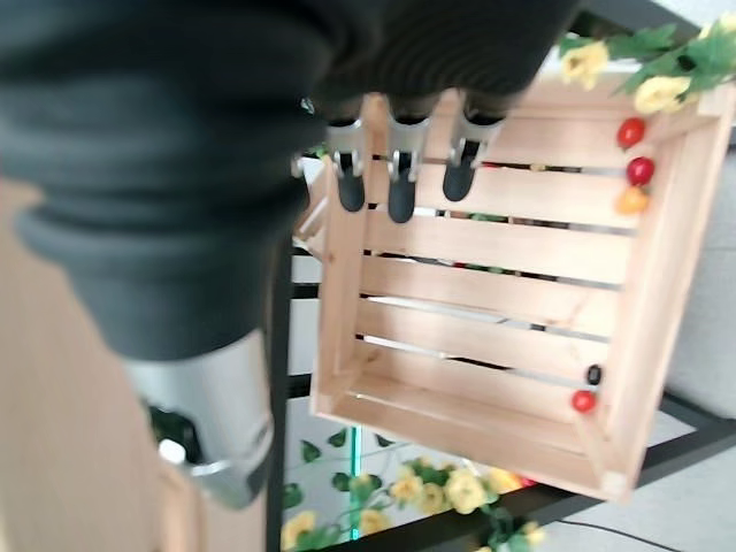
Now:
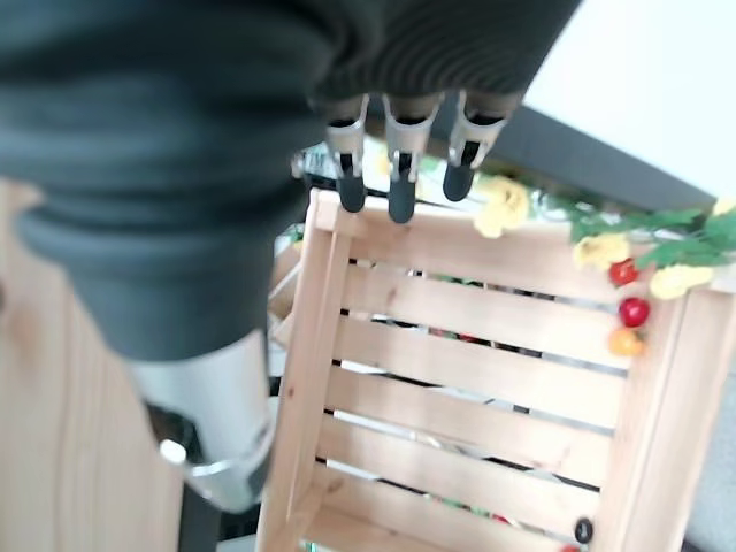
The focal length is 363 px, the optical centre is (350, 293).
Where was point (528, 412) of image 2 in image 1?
[541, 277]
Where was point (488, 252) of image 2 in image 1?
[502, 132]
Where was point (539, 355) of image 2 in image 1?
[553, 226]
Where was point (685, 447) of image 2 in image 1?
[674, 270]
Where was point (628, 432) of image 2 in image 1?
[633, 285]
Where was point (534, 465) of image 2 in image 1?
[547, 323]
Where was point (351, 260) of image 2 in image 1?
[374, 156]
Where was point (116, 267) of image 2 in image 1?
on the gripper
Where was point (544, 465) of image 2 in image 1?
[556, 322]
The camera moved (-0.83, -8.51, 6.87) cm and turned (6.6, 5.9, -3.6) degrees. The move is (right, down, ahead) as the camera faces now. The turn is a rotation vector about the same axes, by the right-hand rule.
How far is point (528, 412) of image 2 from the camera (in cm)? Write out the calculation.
In image 1: (541, 277)
Lens distortion: small
Without the rotation = (541, 277) rotated by (-6.6, -5.9, 3.6) degrees = (495, 329)
Parallax in y = 329 - 412 = -83 px
Pixels from centre = 329 - 293 = 36 px
Depth = (focal length * move down - pixels from centre * move ahead) / parallax = (363 * (-8.51) - 36 * 6.87) / (-83) = (-3089.13 - 247.32) / (-83) = -3336.45 / (-83) = 40.2 cm
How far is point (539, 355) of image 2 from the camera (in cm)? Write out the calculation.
In image 1: (553, 226)
Lens distortion: small
Without the rotation = (553, 226) rotated by (-6.6, -5.9, 3.6) degrees = (507, 282)
Parallax in y = 282 - 355 = -73 px
Pixels from centre = 282 - 293 = -11 px
Depth = (focal length * move down - pixels from centre * move ahead) / parallax = (363 * (-8.51) - (-11) * 6.87) / (-73) = (-3089.13 - (-75.57)) / (-73) = -3013.56 / (-73) = 41.3 cm
